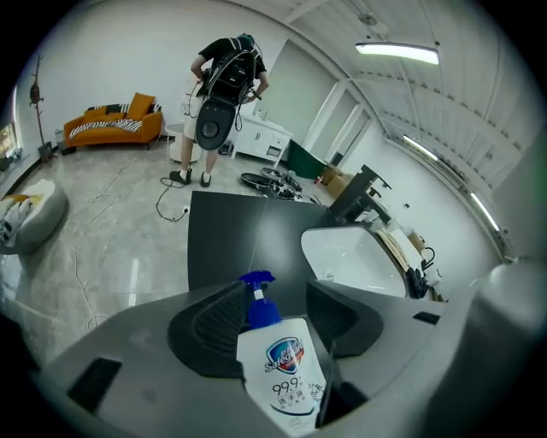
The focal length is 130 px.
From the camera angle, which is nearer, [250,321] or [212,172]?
[250,321]

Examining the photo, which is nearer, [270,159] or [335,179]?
[270,159]

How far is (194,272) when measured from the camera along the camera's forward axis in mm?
129

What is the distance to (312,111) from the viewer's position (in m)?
2.50

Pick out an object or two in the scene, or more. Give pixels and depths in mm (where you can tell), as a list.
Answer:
- black bench (232, 231): 194 mm
- orange sofa (116, 121)
- bottle (282, 376)
- person (219, 46)

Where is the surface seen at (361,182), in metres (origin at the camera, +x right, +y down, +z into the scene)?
(0.238, -0.101, 0.317)

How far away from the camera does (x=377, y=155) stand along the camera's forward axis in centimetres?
393.5

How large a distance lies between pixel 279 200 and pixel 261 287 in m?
0.21

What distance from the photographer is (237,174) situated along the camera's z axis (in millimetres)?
1858

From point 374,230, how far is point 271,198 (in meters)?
0.50

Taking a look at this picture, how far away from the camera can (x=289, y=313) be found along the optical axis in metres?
0.14

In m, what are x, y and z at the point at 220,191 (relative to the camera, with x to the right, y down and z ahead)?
(-0.663, -0.326, 1.439)

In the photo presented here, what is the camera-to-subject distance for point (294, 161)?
9.104 ft

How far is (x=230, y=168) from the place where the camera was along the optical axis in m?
1.89

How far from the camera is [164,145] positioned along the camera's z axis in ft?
5.22

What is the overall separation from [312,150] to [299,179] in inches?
50.50

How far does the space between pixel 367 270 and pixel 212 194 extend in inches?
22.22

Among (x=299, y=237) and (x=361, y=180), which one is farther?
(x=361, y=180)
